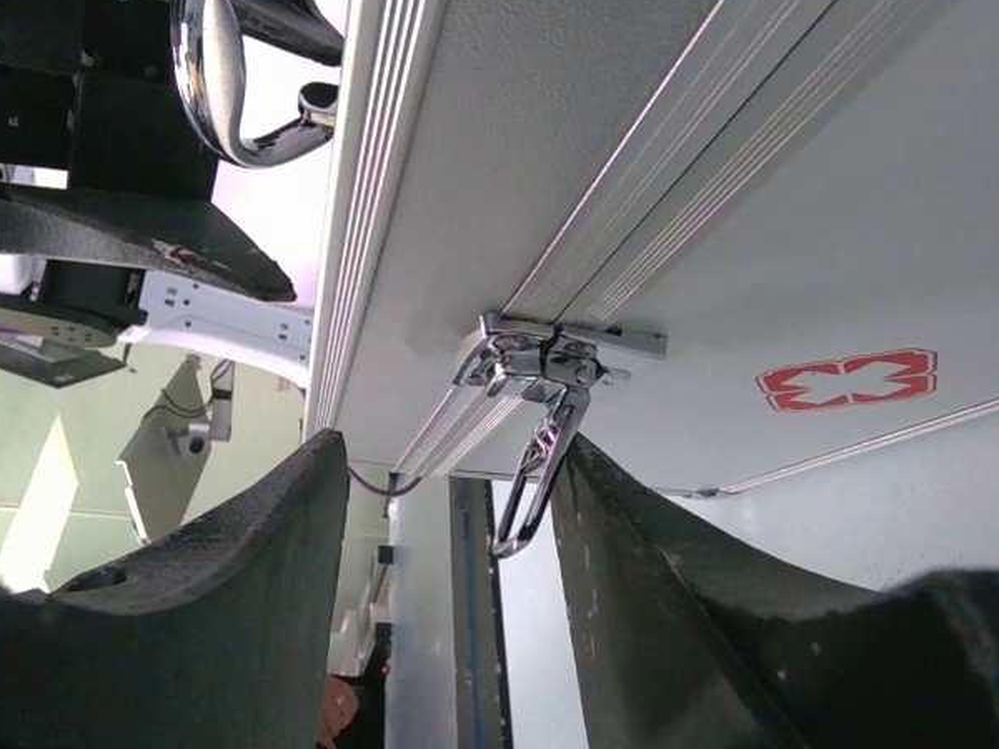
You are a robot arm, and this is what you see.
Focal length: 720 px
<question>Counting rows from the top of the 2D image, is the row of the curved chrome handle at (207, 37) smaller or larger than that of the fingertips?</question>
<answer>smaller</answer>
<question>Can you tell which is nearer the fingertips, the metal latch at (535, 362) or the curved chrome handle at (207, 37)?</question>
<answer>the metal latch</answer>
